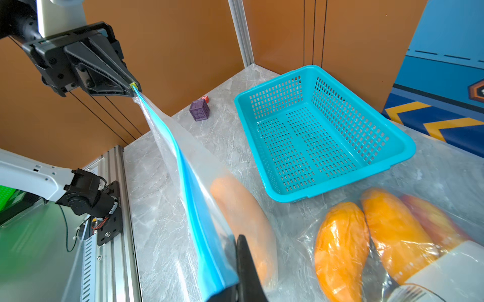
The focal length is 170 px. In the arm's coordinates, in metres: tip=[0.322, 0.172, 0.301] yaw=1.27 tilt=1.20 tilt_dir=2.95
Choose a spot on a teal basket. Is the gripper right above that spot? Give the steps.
Teal basket: pixel (321, 140)
Where the gripper would land: (279, 289)
Offset right in the picture ≈ 0.158 m
Offset up in the picture ≈ 0.297 m
Picture right, in the arm's axes = (cos(yaw), sin(yaw)) = (cos(1.27), sin(1.27)) = (0.296, 0.955)
Picture up, in the arm's axes = (-sin(yaw), cos(yaw)) = (-0.955, 0.296)
Move = offset right · picture right + offset up · picture up = 0.158 · (0.296, 0.955) + 0.297 · (-0.955, 0.296) = (-0.237, 0.239) m
Goal = tip + move = (0.322, 0.172) + (-0.237, 0.239) = (0.085, 0.411) m
Distance to move = √((-0.237)² + 0.239²) = 0.337 m
Lined up (within 0.02 m)? 0.337 ≥ 0.02, so no
